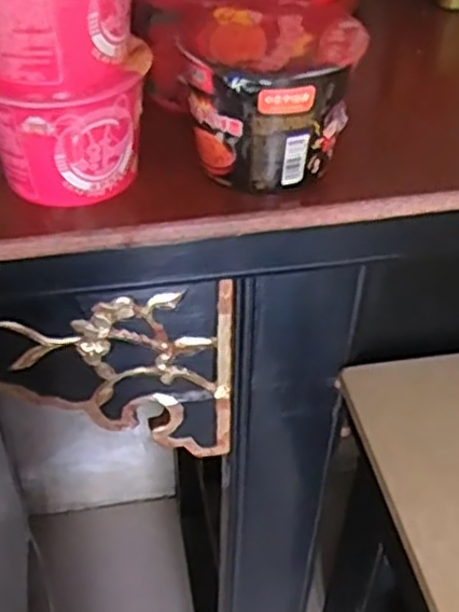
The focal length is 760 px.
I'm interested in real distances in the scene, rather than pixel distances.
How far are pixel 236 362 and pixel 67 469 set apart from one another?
3.083 ft

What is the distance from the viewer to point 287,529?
81.7 cm

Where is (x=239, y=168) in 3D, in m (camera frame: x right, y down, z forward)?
(0.005, -0.076, 0.431)

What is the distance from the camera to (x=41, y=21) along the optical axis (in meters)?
0.358

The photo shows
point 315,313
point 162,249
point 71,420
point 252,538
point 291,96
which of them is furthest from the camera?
point 71,420

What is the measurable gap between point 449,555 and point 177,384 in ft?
0.738

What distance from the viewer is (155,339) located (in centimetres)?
53.5

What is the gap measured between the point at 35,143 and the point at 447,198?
229 mm

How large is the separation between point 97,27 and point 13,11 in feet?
0.133

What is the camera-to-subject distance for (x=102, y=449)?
139.6cm

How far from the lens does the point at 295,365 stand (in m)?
0.556

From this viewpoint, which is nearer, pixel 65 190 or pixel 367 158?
pixel 65 190

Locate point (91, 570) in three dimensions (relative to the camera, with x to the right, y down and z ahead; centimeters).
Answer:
(-25.9, 49.6, 137.6)

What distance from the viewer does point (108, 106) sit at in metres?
0.396

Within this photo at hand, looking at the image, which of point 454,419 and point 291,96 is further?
point 454,419

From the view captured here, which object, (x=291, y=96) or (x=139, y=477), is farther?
(x=139, y=477)

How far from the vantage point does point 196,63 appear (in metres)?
0.405

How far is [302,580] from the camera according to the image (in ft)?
2.588

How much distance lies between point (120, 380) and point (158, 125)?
0.599ft

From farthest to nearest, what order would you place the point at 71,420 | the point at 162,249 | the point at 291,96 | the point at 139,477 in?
the point at 139,477
the point at 71,420
the point at 162,249
the point at 291,96

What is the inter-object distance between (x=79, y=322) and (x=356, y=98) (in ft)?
1.609

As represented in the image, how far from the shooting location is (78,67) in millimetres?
380

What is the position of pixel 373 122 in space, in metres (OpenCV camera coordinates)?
(0.160, -0.205, 0.881)
